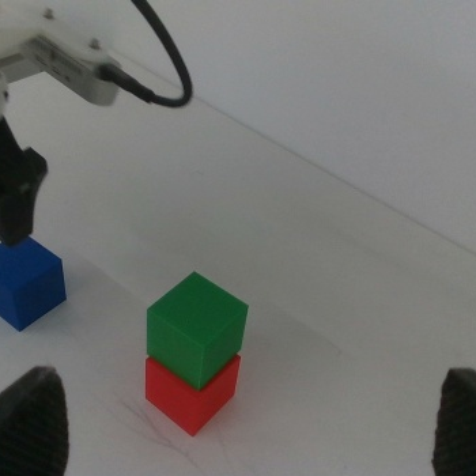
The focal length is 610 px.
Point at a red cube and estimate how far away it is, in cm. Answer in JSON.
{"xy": [191, 389], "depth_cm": 43.7}
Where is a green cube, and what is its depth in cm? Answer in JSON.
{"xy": [196, 327], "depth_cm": 40.5}
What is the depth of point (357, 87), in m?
0.642
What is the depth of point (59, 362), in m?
0.502
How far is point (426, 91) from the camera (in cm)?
59.4
